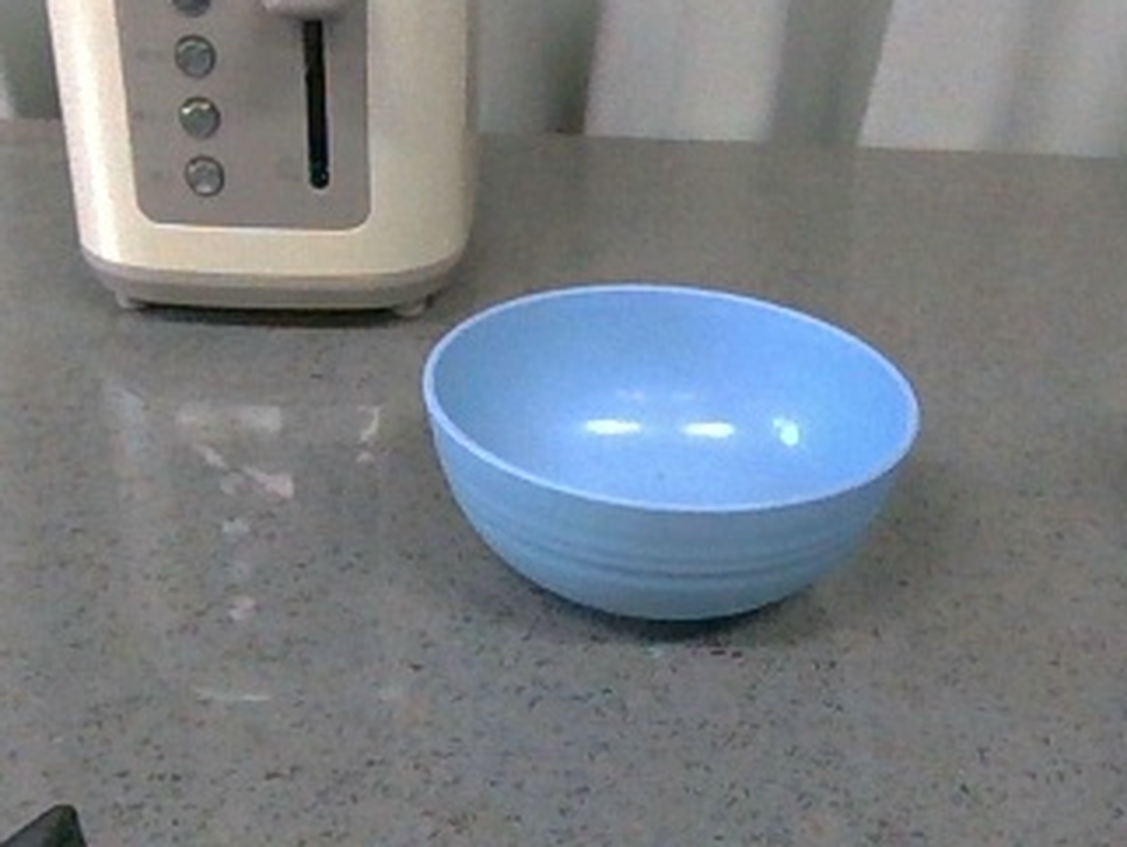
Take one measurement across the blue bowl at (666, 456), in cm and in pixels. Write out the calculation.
Actual size: about 12.7 cm
Opposite edges: (439, 451), (904, 451)
Size in pixels = 904 - 439 = 465 px
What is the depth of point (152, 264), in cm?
51.8
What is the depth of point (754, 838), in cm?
31.3
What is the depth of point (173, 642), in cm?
36.7
